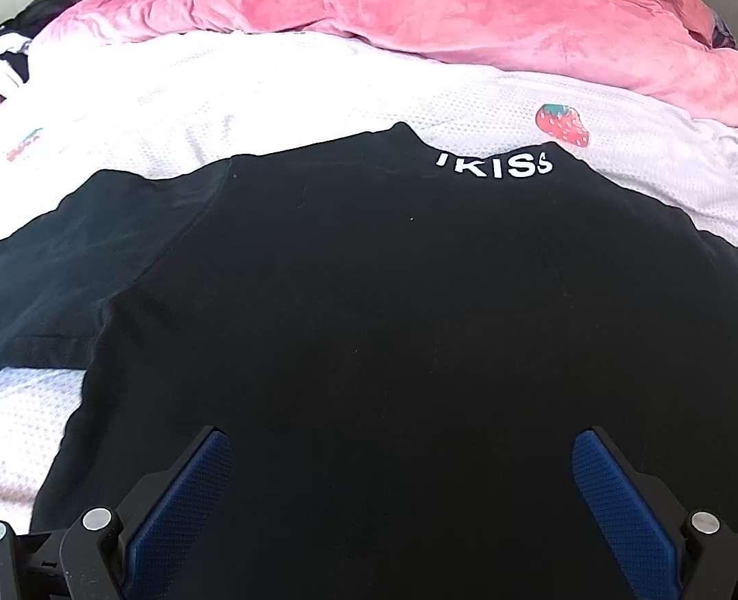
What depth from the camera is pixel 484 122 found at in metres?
0.35

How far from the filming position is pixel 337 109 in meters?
0.35

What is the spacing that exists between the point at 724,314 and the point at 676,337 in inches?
2.24

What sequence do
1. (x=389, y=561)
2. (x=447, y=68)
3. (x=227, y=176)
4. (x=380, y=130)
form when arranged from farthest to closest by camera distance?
(x=447, y=68) > (x=380, y=130) > (x=227, y=176) > (x=389, y=561)

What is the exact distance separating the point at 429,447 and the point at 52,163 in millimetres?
412

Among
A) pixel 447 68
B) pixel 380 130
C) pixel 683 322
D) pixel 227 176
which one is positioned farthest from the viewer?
pixel 447 68

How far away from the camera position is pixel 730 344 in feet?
0.62

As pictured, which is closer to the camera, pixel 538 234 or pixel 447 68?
pixel 538 234

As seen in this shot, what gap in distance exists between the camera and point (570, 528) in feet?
0.45

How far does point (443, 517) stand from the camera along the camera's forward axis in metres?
0.14

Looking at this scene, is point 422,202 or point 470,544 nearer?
point 470,544

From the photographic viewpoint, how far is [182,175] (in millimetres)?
284

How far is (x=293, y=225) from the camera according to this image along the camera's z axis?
239 millimetres

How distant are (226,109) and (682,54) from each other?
603 millimetres

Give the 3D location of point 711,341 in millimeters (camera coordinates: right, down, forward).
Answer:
(206, 23, 192)

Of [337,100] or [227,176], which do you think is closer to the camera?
[227,176]

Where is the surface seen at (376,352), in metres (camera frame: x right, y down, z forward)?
(0.003, 0.023, 0.188)

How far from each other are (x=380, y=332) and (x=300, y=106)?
0.26m

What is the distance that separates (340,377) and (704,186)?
41.2 cm

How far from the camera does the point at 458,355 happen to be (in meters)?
0.19

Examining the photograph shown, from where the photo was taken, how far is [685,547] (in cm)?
5.3

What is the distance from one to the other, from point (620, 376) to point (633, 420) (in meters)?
0.03

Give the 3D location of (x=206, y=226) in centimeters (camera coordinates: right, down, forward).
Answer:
(-9.7, -4.4, 23.5)
